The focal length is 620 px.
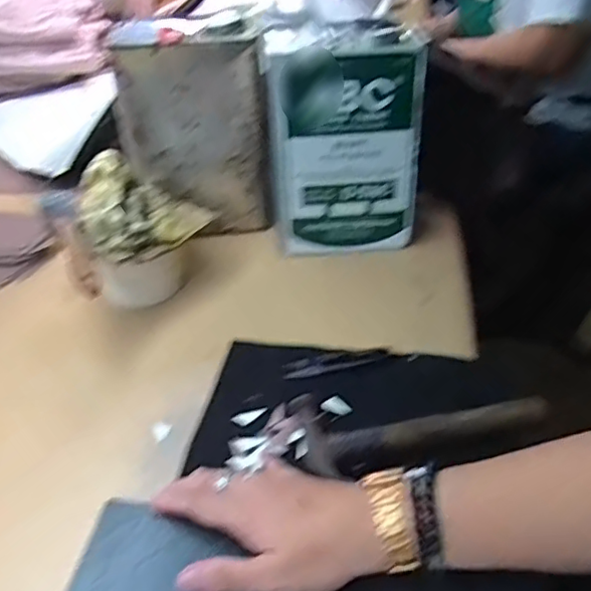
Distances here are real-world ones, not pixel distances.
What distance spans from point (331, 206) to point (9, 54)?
664 millimetres

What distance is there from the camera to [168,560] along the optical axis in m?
0.402

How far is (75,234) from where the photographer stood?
0.605m

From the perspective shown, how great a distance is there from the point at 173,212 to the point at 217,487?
31.9cm

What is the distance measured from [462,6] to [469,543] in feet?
3.836

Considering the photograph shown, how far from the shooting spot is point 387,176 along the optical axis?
655 millimetres

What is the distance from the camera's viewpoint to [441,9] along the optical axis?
6.217ft

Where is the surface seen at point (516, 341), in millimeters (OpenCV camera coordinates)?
(387, 80, 1082)

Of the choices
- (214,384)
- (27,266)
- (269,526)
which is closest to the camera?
(269,526)

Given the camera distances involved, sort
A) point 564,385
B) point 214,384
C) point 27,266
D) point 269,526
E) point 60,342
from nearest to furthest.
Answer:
point 269,526
point 214,384
point 60,342
point 27,266
point 564,385

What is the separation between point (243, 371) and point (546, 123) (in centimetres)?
87.2

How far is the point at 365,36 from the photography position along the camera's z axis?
597 mm

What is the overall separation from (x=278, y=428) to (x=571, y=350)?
2.405 ft

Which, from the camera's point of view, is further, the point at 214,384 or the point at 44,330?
the point at 44,330

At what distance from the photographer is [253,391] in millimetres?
547

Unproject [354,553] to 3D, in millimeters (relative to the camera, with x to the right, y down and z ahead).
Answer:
(35, 153, 366)

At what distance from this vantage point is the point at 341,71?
0.592m

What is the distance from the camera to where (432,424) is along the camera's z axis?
1.583 feet

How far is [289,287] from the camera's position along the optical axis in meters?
0.696

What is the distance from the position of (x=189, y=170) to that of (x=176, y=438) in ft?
1.020

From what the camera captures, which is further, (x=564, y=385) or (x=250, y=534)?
(x=564, y=385)

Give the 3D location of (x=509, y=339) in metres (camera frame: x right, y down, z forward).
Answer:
(0.375, 0.077, 1.084)

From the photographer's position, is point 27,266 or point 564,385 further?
point 564,385
